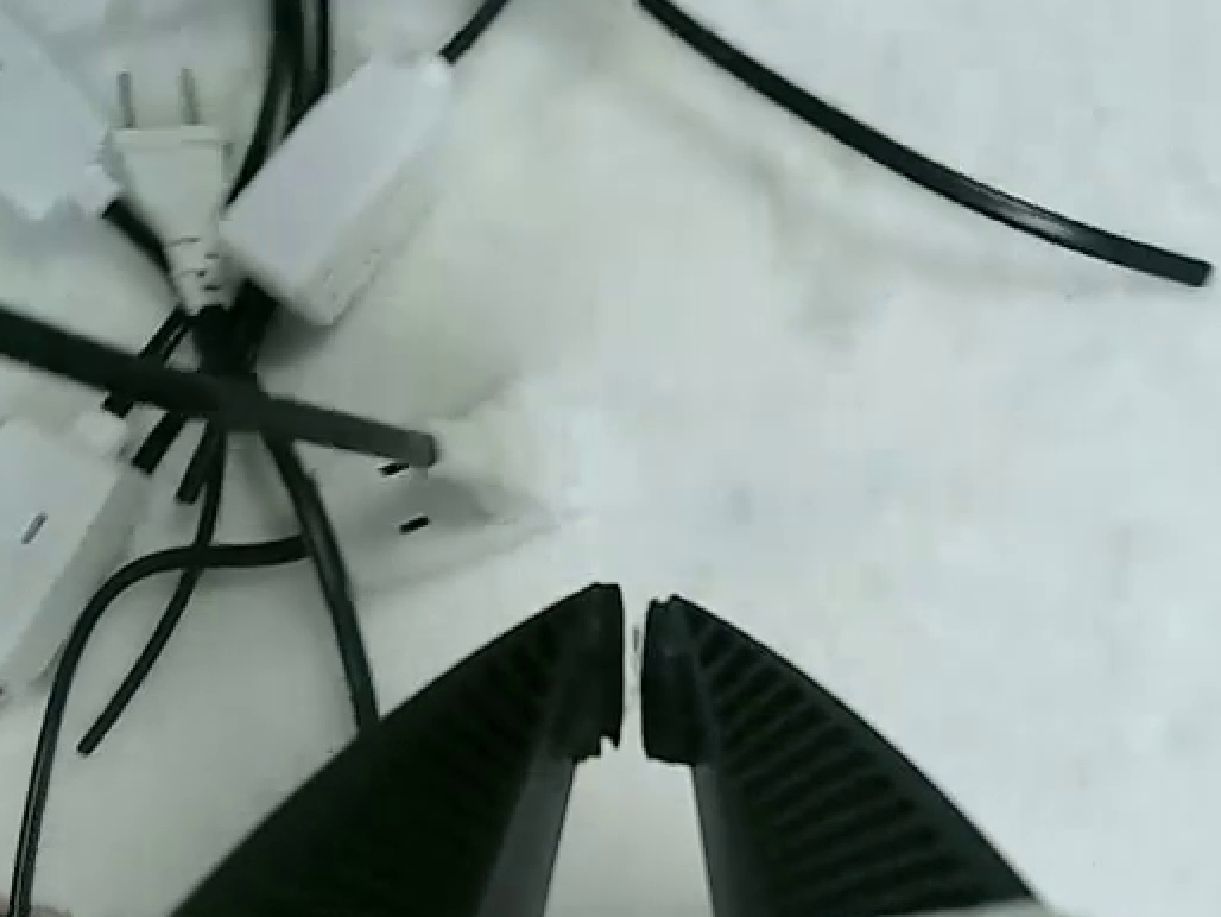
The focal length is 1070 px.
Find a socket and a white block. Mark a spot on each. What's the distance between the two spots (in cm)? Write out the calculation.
Socket: pixel (10, 540), depth ~ 21.1 cm
White block: pixel (345, 184), depth ~ 20.2 cm
Offset in the image plane ~ 9.6 cm
Depth offset = 21.1 - 20.2 = 0.9 cm
Total distance = sqrt(offset in the image plane**2 + depth offset**2) = sqrt(9.6**2 + 0.9**2) = 9.6 cm
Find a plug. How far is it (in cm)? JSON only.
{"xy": [165, 167], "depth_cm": 22.6}
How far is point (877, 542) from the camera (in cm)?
21.8
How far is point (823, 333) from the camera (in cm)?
22.0
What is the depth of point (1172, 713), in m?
0.210
